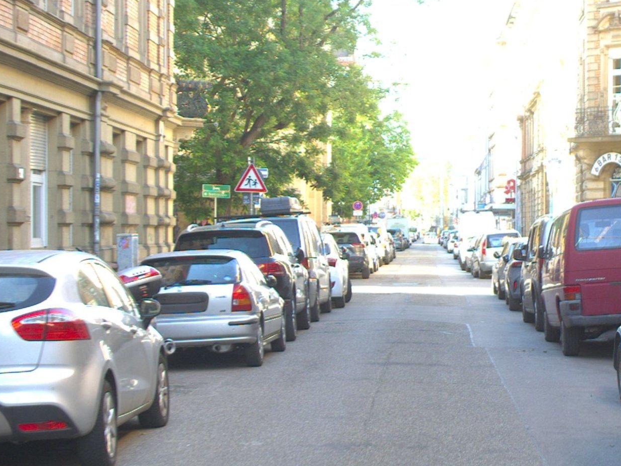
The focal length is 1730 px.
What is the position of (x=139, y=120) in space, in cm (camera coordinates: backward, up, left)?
(-3615, 232, 355)

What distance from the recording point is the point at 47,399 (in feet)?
34.8

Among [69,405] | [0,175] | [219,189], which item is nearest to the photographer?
[69,405]

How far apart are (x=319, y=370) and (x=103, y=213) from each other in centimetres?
1446

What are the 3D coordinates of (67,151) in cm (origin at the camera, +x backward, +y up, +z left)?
(-3065, 144, 429)

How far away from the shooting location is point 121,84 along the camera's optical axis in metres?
32.9

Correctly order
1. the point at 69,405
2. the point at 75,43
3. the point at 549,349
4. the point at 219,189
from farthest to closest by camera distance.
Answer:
the point at 219,189 > the point at 75,43 > the point at 549,349 > the point at 69,405

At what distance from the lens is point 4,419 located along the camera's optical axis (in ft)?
34.8

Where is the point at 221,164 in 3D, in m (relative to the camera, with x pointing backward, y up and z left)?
(-63.02, 2.46, 3.23)

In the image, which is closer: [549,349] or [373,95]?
[549,349]

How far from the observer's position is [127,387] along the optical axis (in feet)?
37.9

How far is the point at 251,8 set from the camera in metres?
54.2

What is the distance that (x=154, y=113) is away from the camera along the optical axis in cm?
3767

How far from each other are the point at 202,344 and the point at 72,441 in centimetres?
870

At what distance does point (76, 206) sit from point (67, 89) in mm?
2201

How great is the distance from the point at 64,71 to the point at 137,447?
17.1m

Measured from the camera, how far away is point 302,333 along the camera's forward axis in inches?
970

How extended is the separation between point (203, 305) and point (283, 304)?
1.66 m

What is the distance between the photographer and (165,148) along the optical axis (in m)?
39.4

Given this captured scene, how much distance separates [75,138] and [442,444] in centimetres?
1906

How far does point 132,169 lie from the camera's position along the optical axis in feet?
119

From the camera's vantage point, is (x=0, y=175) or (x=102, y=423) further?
(x=0, y=175)
